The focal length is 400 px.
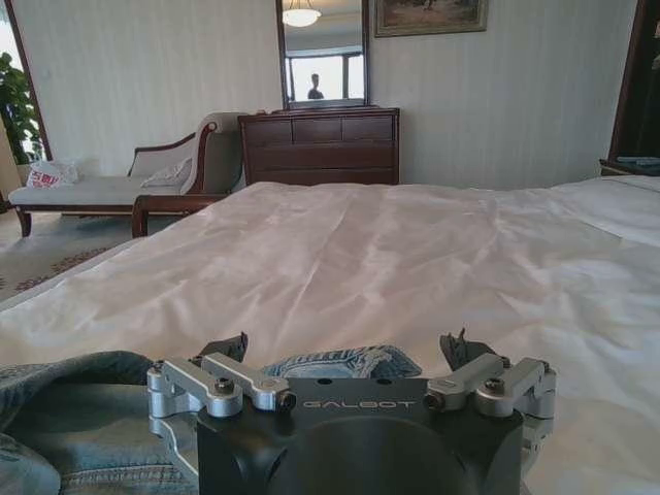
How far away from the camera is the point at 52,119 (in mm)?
3675

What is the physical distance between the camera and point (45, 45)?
136.50 inches

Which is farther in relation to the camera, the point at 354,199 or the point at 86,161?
the point at 86,161

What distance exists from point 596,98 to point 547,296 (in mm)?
3105

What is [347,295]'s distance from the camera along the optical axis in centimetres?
61.2

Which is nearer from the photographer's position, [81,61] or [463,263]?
[463,263]

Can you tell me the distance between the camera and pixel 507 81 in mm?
2996

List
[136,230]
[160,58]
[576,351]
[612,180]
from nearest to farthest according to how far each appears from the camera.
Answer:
[576,351] → [612,180] → [136,230] → [160,58]

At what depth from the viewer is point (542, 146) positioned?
3.095 m

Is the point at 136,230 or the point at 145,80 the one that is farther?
the point at 145,80

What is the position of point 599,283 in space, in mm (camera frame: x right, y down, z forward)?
(410, 50, 596)

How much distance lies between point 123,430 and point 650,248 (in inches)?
33.88

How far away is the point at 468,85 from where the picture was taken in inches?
120.00

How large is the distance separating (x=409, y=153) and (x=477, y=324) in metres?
2.932

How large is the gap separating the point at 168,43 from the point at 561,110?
10.320 feet

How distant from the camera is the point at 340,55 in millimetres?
3107

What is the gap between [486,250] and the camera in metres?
0.803

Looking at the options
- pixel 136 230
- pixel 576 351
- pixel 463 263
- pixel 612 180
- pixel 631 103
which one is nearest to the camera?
pixel 576 351

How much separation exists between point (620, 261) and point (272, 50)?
3.139m

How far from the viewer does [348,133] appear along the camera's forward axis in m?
2.848

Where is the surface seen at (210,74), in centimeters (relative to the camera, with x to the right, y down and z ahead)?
(-94.5, -145.2, 333.2)

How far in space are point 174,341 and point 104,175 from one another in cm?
384.1

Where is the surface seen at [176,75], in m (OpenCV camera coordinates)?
(-1.245, -1.465, 3.378)
